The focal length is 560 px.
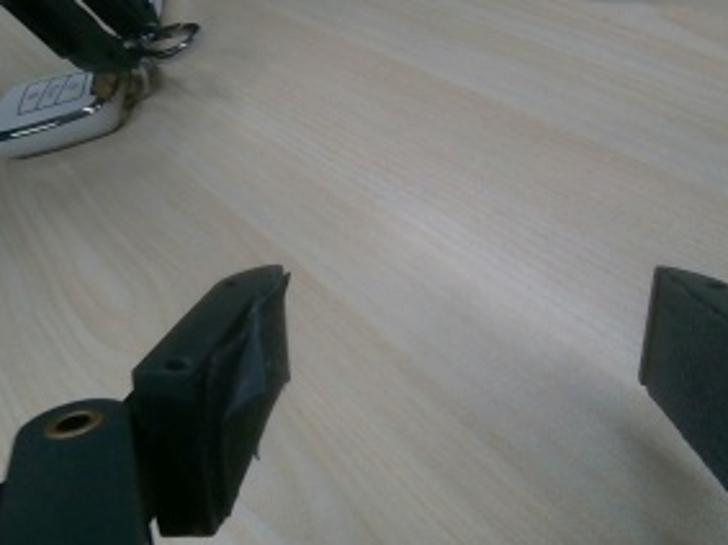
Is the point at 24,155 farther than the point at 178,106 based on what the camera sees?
Yes

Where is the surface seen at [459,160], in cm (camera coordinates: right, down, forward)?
(3.0, -3.5, 17.3)

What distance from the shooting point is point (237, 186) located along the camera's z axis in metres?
0.205

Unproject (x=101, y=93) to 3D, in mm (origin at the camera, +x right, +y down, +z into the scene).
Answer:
(-109, -75, 241)

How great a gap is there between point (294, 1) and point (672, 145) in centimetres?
17.7

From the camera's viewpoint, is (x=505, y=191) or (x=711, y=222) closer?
(x=711, y=222)

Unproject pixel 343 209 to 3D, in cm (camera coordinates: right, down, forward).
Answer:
(-0.6, -2.0, 18.1)

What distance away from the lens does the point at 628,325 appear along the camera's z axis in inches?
5.11

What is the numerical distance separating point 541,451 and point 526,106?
0.106 m

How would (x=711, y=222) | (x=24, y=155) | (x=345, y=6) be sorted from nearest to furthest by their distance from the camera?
(x=711, y=222) < (x=345, y=6) < (x=24, y=155)

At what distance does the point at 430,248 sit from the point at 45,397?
13.5cm

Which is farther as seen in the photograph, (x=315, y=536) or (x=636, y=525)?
(x=315, y=536)

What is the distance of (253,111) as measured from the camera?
22.2 centimetres

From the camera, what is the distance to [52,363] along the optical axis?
0.646 ft

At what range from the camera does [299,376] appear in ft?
0.518

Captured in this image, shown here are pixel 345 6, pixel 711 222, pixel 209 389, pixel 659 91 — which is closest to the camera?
pixel 209 389

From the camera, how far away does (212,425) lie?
0.230 ft

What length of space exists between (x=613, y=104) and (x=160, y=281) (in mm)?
157

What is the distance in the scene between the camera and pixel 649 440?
0.117 m

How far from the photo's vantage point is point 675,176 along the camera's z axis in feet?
0.467

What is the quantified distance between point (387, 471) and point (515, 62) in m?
0.136

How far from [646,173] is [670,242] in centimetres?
2.3

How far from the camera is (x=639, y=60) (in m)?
0.164
